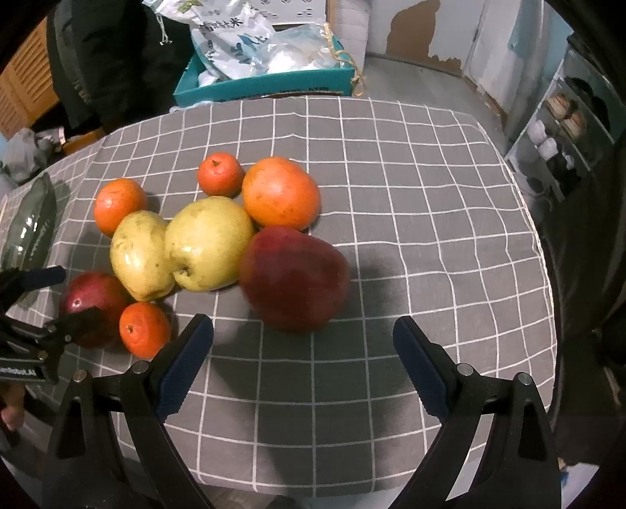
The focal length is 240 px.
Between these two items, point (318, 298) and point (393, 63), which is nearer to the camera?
point (318, 298)

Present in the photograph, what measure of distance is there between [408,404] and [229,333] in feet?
0.490

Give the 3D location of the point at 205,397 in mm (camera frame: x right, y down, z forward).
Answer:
(-72, 107, 146)

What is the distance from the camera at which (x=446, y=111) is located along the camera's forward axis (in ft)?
0.806

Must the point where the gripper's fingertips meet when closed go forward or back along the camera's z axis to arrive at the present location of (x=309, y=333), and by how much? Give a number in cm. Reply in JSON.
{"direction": "forward", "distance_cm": 4.7}

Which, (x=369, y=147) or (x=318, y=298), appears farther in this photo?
(x=369, y=147)

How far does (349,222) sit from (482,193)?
0.159 meters

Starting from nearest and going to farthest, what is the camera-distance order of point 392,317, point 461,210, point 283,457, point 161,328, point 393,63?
point 283,457 → point 161,328 → point 392,317 → point 461,210 → point 393,63

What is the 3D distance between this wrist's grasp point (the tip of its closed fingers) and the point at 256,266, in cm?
4.1

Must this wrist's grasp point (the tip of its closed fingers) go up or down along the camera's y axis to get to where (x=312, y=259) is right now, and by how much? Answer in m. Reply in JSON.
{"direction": "up", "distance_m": 0.033}

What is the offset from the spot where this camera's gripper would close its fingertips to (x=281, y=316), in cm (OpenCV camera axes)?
(-1.3, 0.0, 0.6)

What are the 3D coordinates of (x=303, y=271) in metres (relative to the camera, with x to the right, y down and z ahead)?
(0.000, 0.010, 0.131)

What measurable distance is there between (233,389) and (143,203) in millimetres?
188

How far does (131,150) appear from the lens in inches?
10.01

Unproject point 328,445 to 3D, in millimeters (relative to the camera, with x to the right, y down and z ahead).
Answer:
(17, 131, 126)

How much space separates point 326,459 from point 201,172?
0.838 ft

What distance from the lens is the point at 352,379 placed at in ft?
0.514

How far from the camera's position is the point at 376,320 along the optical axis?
178 mm

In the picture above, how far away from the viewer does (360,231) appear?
210 millimetres

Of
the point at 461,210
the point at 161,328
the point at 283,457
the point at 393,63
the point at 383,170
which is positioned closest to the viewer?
the point at 283,457

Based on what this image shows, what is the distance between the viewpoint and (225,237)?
0.504 ft

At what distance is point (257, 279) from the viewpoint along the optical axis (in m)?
0.137

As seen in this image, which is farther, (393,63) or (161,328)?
(393,63)

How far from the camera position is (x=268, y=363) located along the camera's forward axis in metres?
0.164

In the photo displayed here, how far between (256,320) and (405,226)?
15.5cm

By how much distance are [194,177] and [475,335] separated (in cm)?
31.8

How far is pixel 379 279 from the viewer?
0.628 ft
